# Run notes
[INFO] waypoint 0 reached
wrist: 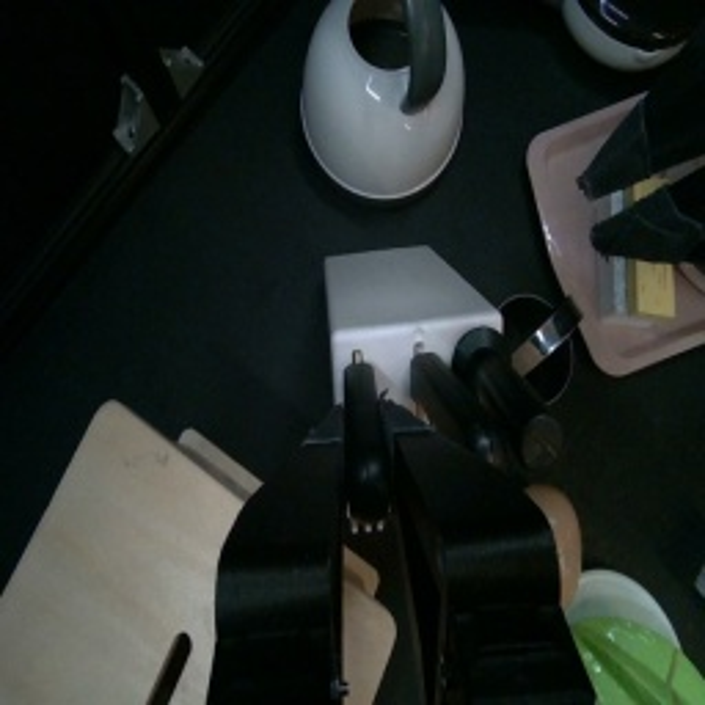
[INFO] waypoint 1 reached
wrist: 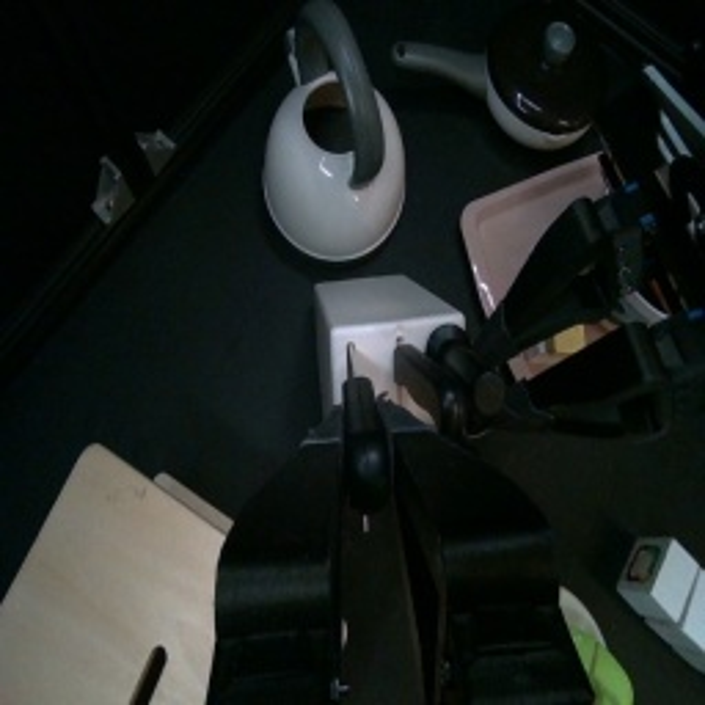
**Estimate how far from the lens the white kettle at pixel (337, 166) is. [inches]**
12.9

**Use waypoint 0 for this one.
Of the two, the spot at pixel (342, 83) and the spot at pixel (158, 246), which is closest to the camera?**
spot at pixel (342, 83)

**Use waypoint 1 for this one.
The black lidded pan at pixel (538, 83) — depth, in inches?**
15.1

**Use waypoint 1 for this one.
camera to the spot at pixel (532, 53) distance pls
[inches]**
15.4

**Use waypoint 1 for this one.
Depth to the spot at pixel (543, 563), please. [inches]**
2.9

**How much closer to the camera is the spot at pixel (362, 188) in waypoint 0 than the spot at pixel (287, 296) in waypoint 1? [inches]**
1.9

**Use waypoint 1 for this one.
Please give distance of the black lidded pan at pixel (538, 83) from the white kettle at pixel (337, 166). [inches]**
7.9

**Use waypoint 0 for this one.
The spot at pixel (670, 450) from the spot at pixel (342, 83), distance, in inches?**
11.6

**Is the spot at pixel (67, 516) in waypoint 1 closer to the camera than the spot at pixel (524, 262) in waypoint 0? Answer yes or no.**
yes

